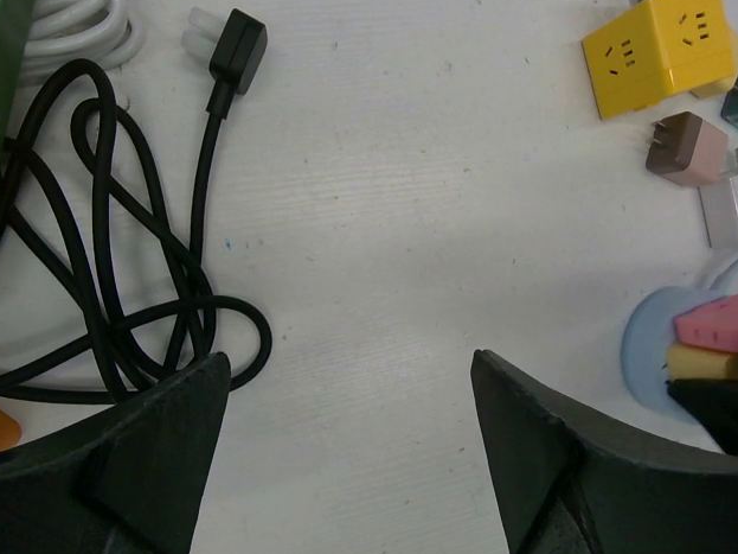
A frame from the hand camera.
Length of the straight line joining the brown adapter near (691, 146) and the yellow cube socket near (655, 50)? [cm] Round it. Reply in plain English. -> About 8cm, straight-line.
The black plug near (237, 45) is how far from the camera? [cm] Round it. Reply in plain English. -> I'd say 23cm.
Tell me the distance from the camera to the brown adapter near (691, 146). [cm] Round it. Reply in plain English. -> It's roughly 32cm from the lens.
Need depth of point (148, 336) from the camera. [cm] Round it. Reply in plain English. -> Looks like 26cm.
Is the yellow cube socket near (655, 50) less than 10cm away from where the picture was taken? -> no
does the camera sit more than 10cm from point (350, 195) -> yes
